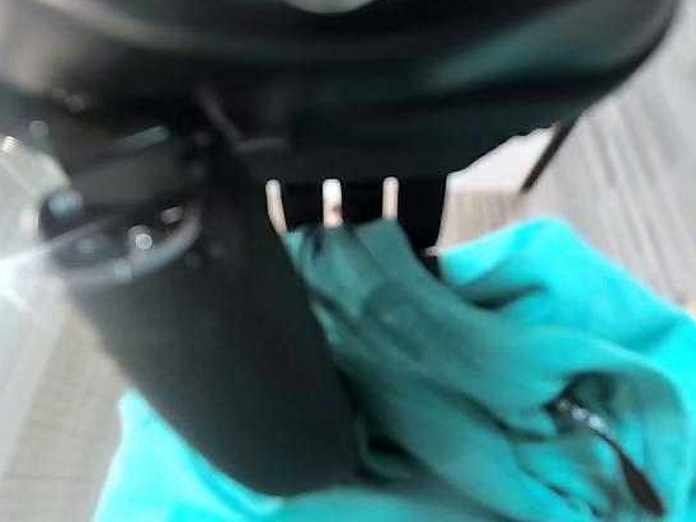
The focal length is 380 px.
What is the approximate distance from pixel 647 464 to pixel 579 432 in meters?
0.017

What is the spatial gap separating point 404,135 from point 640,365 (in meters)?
0.091

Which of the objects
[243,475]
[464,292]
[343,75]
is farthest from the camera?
[464,292]

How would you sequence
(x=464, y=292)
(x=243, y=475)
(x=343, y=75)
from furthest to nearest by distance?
(x=464, y=292) → (x=243, y=475) → (x=343, y=75)

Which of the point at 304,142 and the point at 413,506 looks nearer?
the point at 304,142

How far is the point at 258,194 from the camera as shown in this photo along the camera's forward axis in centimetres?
6.3

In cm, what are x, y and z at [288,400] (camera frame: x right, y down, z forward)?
(-1.2, 2.8, 7.5)

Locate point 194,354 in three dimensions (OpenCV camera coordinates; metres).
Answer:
(-0.026, 0.016, 0.065)

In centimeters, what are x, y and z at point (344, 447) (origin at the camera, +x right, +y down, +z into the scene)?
(-0.1, 4.4, 8.9)

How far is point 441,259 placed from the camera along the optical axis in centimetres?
12.8

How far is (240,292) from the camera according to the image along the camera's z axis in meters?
0.062

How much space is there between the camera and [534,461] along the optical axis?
0.094 meters

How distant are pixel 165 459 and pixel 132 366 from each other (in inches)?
1.91

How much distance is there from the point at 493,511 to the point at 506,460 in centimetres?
1.2

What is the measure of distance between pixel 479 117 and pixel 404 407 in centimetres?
7.0

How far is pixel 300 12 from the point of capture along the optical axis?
47 mm

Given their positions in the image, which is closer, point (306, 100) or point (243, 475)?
point (306, 100)

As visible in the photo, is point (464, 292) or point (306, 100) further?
point (464, 292)

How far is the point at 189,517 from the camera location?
9.3 cm

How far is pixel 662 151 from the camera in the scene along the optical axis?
104.6 centimetres

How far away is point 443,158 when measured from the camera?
0.070 meters

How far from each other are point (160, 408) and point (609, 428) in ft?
0.352

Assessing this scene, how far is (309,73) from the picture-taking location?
0.053 m
